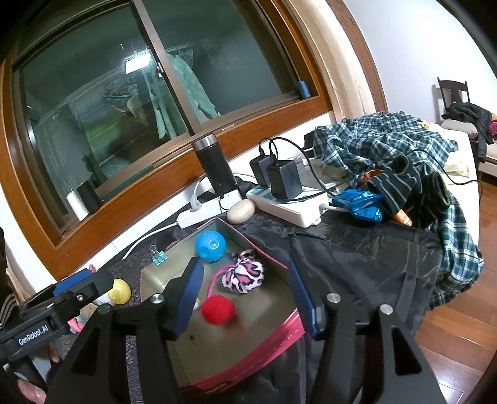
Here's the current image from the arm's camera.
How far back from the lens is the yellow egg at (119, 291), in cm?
29.4cm from the camera.
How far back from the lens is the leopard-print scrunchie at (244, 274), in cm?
22.4cm from the camera.
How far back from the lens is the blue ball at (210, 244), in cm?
30.2cm from the camera.
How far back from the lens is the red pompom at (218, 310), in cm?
20.1cm from the camera.
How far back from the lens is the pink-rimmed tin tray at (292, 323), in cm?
13.5cm from the camera.
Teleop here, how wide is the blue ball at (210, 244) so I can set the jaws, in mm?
The blue ball at (210, 244): about 52mm.
